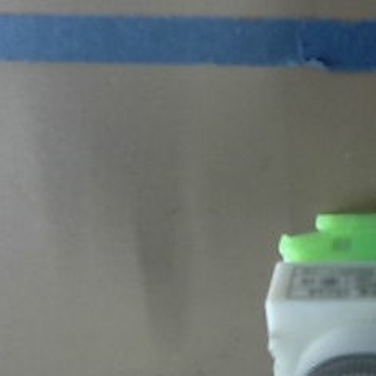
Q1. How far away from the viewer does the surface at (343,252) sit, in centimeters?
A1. Around 14.1 centimeters

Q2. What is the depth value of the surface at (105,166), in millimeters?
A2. Around 164 millimeters

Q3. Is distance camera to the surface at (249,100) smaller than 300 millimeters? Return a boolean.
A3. True

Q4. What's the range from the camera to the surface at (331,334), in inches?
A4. Around 4.9 inches

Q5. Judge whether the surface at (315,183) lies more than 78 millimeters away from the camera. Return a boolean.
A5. True

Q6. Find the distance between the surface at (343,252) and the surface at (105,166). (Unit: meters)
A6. Around 0.056 meters

